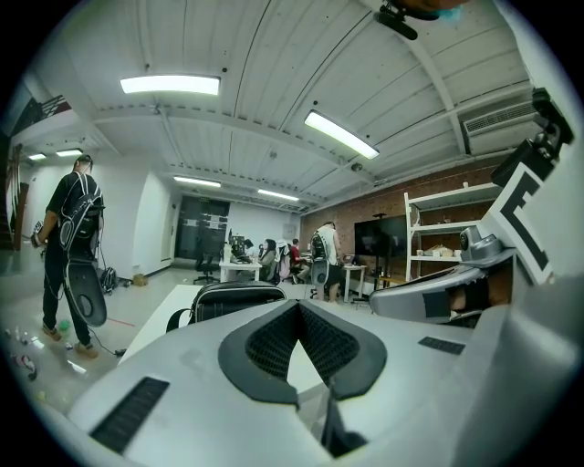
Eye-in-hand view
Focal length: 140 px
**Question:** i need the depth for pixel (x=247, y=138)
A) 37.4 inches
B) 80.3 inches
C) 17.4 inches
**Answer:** B)

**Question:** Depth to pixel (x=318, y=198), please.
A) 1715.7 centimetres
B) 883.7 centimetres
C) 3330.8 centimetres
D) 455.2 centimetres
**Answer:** D)

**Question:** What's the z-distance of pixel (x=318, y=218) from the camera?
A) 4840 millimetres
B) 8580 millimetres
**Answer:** A)

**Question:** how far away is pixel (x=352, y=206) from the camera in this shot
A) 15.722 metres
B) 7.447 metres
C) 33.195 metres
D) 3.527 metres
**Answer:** D)

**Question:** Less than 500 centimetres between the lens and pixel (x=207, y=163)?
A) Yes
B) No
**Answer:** A)

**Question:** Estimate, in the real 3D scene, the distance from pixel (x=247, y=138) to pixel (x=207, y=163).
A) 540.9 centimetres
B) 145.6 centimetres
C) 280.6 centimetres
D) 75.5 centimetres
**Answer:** B)

